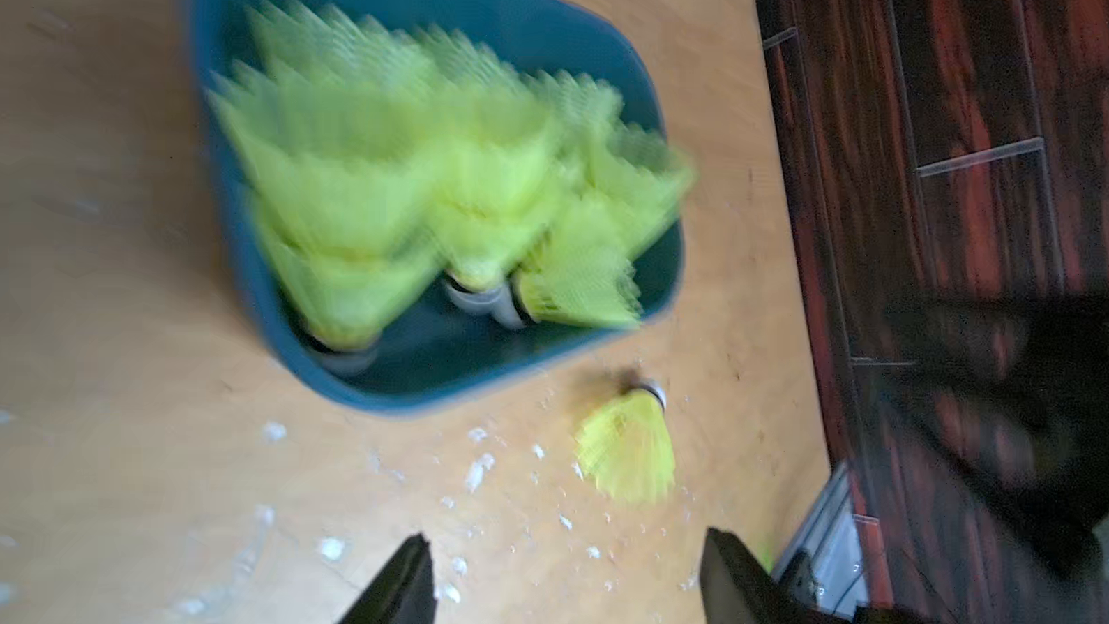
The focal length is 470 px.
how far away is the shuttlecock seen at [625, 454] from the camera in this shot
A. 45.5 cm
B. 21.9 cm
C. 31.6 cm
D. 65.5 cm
C
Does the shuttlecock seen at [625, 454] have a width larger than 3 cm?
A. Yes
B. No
A
